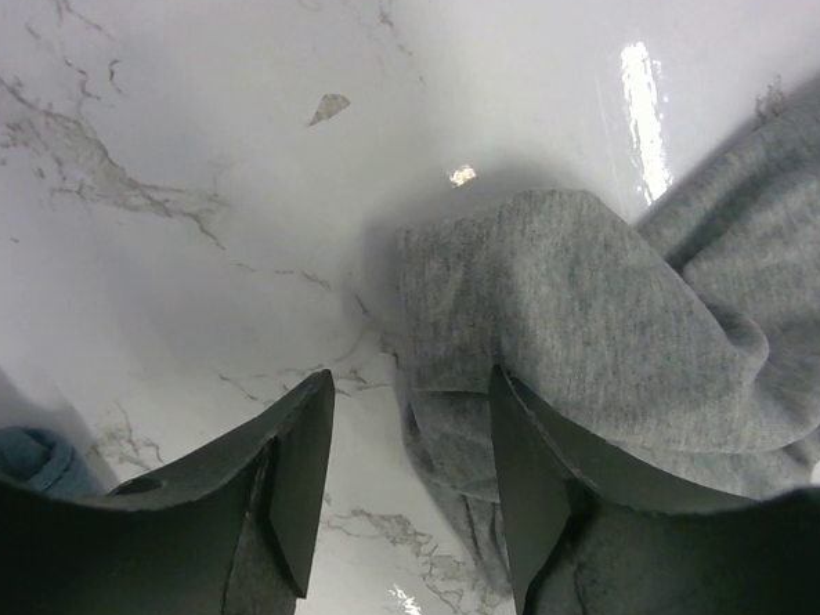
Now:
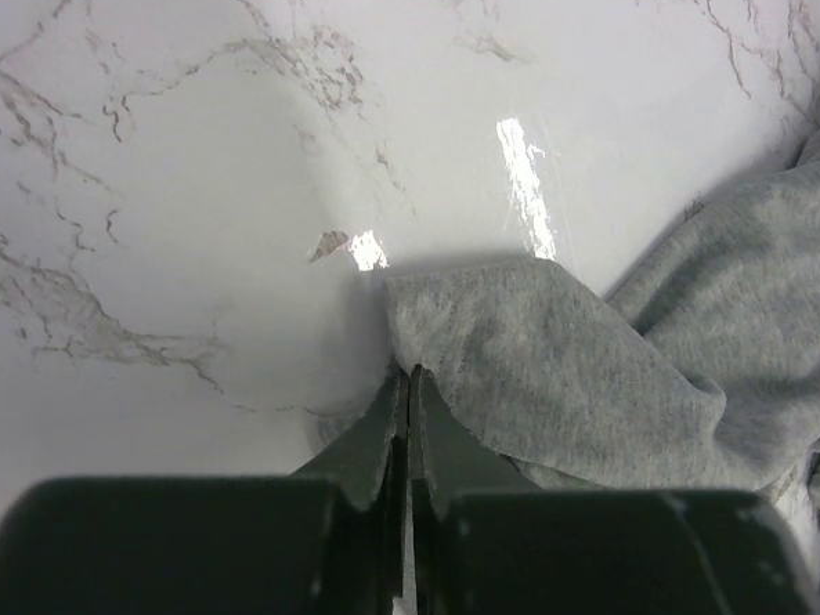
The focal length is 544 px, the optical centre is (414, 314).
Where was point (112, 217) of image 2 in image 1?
[114, 67]
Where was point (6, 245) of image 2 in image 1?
[21, 87]
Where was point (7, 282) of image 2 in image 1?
[24, 123]
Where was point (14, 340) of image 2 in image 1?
[33, 179]
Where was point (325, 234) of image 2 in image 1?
[325, 97]
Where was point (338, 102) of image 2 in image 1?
out of view
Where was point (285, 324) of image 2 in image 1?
[284, 187]
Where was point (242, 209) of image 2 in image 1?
[240, 66]
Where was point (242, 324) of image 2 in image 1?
[241, 183]
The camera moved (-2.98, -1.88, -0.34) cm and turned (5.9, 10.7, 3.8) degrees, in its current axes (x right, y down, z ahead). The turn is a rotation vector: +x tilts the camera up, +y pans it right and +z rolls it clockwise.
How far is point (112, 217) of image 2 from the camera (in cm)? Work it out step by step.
Same point in image 1: (114, 67)
Lens distortion: small
Corrected for the turn = (114, 67) rotated by (-5.9, -10.7, -3.8) degrees = (-35, 129)
Shift in x = -35 - 112 = -147 px
Pixels from centre = -35 - 414 = -449 px
Depth = (focal length * move right - pixels from centre * move ahead) / shift = (544 * (-2.98) - (-449) * (-0.34)) / (-147) = (-1621.12 - 152.66) / (-147) = -1773.78 / (-147) = 12.1 cm
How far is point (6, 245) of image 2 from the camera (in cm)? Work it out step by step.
Same point in image 1: (21, 87)
Lens distortion: small
Corrected for the turn = (21, 87) rotated by (-5.9, -10.7, -3.8) degrees = (-155, 150)
Shift in x = -155 - 6 = -161 px
Pixels from centre = -155 - 414 = -569 px
Depth = (focal length * move right - pixels from centre * move ahead) / shift = (544 * (-2.98) - (-569) * (-0.34)) / (-161) = (-1621.12 - 193.46) / (-161) = -1814.58 / (-161) = 11.3 cm
